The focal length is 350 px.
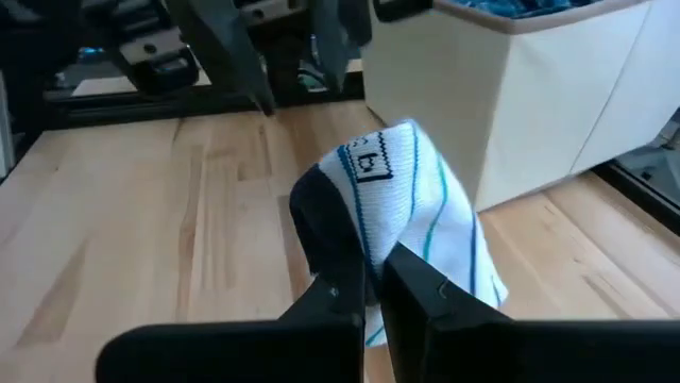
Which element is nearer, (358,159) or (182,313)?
(358,159)

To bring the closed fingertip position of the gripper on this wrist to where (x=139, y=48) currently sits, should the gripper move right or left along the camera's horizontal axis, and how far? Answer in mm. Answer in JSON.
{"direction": "left", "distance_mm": 116}

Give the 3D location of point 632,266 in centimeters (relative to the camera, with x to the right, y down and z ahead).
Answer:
(27.8, 7.1, 33.1)

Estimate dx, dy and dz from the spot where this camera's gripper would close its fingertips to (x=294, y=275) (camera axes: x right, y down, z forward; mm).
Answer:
(-59, 57, 208)

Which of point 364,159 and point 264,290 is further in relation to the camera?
point 264,290

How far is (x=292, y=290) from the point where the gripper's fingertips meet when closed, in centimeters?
21.5

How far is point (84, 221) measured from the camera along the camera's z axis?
1.200 feet

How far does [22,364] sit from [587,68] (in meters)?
0.502

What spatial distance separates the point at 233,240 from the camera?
1.142ft

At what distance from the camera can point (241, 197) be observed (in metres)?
0.400

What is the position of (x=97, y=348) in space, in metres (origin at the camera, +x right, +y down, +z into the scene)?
(-0.192, 0.120, 0.262)

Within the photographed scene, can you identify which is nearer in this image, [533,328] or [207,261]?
[533,328]

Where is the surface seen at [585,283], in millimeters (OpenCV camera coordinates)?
(221, 84, 315)

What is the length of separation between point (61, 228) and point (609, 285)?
546mm

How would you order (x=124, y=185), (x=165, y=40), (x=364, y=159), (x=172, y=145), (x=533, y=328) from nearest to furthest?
(x=533, y=328)
(x=364, y=159)
(x=165, y=40)
(x=124, y=185)
(x=172, y=145)

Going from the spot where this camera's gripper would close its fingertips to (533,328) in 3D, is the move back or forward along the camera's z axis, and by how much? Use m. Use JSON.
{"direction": "back", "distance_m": 0.073}

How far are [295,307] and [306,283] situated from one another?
257 millimetres

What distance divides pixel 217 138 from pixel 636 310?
517mm

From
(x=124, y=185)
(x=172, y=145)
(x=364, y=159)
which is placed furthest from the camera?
(x=172, y=145)

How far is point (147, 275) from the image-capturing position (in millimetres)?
315

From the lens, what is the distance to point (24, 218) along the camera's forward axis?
36.7 cm

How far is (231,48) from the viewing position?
0.136 m

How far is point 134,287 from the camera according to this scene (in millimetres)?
303

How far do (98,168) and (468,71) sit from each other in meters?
0.455

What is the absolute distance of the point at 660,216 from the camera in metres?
0.379

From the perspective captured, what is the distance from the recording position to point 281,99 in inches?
22.50

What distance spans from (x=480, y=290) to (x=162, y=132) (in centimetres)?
52.3
